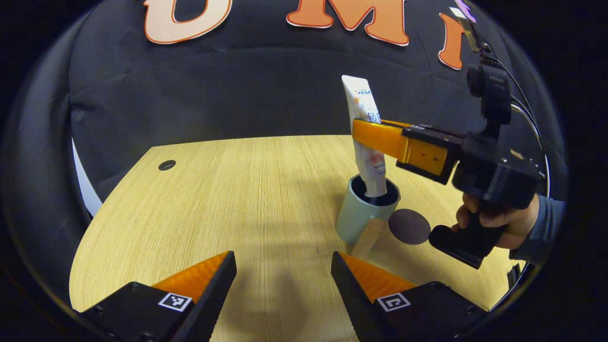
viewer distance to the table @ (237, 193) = 35.8 centimeters
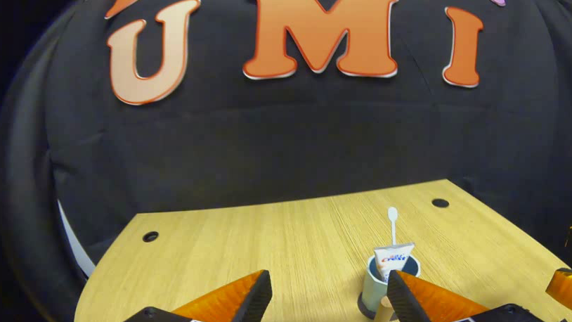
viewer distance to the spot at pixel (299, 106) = 46.1 centimeters
